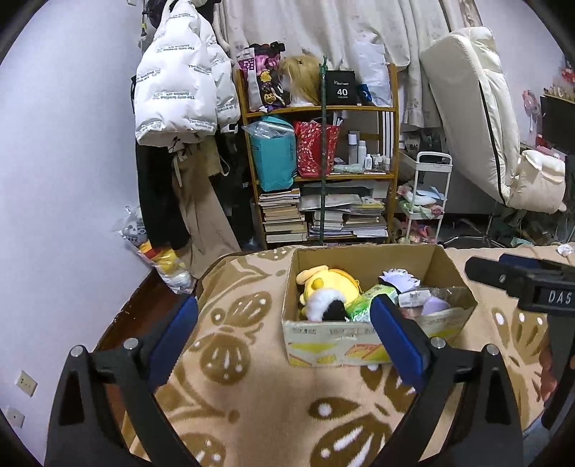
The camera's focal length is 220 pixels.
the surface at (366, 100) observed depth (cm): 82
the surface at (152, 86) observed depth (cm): 47
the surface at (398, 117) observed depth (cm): 79
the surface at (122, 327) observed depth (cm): 80
